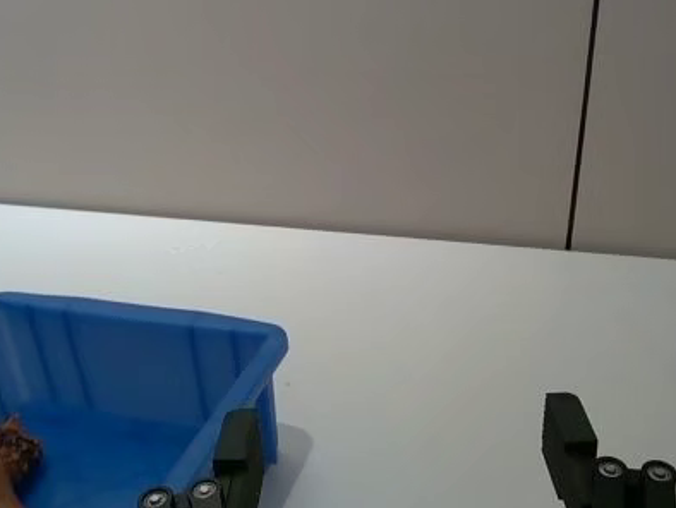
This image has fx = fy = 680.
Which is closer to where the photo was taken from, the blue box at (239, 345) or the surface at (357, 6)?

The blue box at (239, 345)

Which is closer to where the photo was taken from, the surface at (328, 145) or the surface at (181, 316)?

The surface at (181, 316)

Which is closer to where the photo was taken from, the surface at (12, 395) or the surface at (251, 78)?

The surface at (12, 395)

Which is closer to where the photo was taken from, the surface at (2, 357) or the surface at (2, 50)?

The surface at (2, 357)

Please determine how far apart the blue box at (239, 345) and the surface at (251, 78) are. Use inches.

About 11.8 inches

